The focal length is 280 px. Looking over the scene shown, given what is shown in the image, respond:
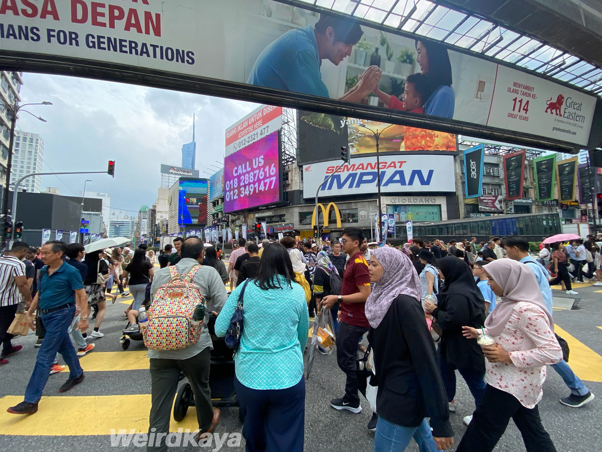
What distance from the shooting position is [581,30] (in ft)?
15.5

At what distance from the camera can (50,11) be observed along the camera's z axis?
3475 mm

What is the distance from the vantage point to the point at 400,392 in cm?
170

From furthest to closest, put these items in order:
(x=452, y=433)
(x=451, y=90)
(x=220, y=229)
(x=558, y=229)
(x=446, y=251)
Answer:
(x=220, y=229) > (x=558, y=229) > (x=446, y=251) > (x=451, y=90) > (x=452, y=433)

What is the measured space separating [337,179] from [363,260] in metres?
38.3

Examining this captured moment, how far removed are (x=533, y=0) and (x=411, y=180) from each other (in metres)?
36.5

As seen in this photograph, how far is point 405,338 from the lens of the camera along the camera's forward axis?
1734 millimetres

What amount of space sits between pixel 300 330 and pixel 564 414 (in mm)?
3100

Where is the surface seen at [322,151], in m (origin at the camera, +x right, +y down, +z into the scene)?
(3.17, -11.09, 42.12)

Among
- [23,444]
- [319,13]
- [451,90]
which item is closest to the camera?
[23,444]

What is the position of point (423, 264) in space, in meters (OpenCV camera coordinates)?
(2.52, 0.80, 5.82)

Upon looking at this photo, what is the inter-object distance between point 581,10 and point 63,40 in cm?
774

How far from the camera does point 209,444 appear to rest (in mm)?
2594

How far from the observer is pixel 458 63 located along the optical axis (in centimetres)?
551

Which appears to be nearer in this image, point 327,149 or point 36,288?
point 36,288

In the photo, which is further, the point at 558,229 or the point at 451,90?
the point at 558,229

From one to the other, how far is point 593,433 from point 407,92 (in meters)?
5.21

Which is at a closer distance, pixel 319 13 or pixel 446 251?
pixel 319 13

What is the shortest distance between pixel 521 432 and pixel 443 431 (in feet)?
2.19

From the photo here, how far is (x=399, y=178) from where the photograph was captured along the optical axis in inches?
1527

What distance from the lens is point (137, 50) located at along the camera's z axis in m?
3.75

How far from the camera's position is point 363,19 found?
473 cm

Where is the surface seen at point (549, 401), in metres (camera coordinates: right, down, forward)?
(2.79, 1.97, 3.17)
